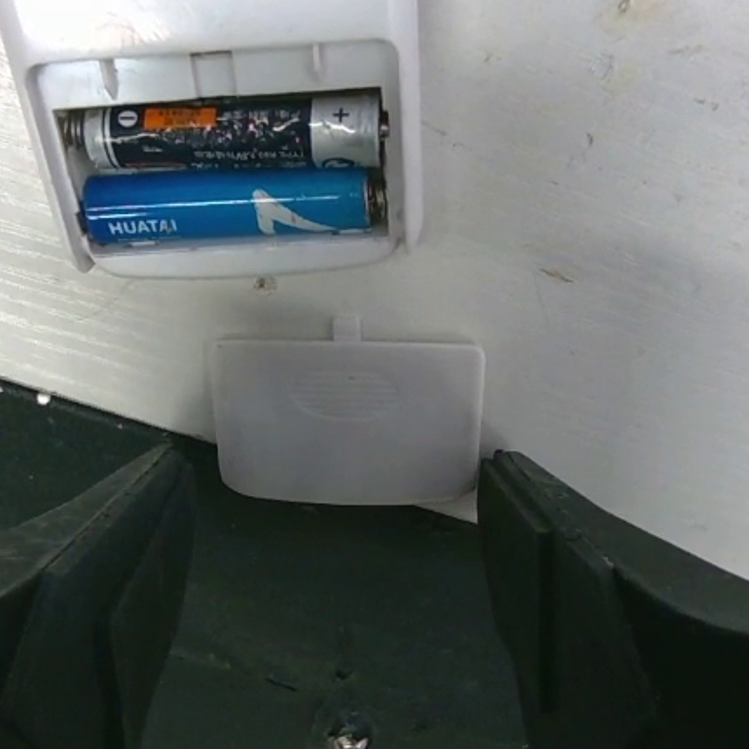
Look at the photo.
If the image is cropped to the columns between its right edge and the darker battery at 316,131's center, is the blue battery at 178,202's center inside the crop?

no

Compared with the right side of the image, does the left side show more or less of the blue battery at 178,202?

more

